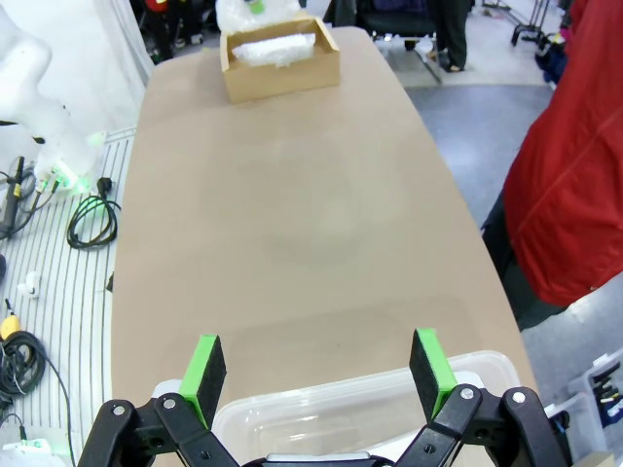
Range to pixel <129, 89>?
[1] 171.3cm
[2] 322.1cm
1
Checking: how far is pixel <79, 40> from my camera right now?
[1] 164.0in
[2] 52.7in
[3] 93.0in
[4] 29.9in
2
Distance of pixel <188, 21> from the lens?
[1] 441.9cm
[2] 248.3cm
2
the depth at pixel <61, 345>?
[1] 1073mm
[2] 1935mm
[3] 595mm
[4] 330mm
3
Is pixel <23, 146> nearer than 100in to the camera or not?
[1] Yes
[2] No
1
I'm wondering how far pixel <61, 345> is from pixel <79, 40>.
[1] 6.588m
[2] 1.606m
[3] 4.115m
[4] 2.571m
2
